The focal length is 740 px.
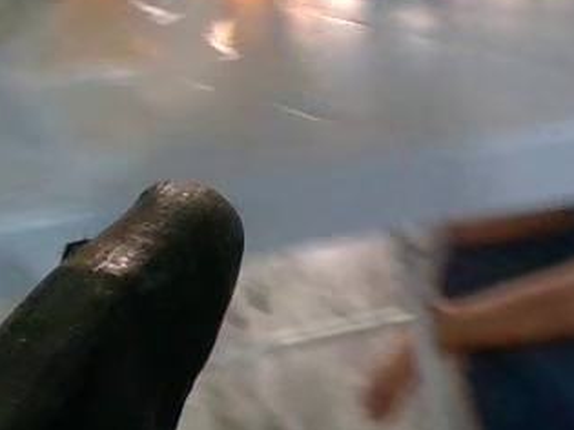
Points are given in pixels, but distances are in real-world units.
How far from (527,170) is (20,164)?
22.7 centimetres

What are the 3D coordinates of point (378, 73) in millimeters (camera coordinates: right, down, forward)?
(47, -72, 372)

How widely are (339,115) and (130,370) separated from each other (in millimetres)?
275

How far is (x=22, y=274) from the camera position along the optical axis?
32.5 centimetres

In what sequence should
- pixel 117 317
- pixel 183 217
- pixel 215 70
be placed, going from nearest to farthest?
pixel 117 317
pixel 183 217
pixel 215 70

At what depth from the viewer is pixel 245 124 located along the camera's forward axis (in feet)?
1.13

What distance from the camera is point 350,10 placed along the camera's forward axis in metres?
0.44

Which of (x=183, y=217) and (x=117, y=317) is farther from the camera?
(x=183, y=217)

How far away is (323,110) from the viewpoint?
0.34 m

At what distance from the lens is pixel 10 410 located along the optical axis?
0.202ft

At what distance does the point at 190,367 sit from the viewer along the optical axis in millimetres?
88

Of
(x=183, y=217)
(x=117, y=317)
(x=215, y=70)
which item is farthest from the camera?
(x=215, y=70)

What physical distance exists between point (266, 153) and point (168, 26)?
15.8cm

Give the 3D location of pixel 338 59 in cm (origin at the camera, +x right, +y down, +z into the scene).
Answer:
(2.8, -8.3, 39.1)

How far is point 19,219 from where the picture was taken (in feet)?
1.04

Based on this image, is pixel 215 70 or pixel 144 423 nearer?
pixel 144 423

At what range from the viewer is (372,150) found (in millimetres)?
311

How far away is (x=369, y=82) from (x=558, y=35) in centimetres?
11.3

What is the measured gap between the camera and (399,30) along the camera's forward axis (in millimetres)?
416

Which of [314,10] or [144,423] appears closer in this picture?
[144,423]

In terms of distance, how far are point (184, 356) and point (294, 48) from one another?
337 millimetres

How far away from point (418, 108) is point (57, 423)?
0.29 meters

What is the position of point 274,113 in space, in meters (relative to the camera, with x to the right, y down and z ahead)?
(-0.005, -0.047, 0.348)
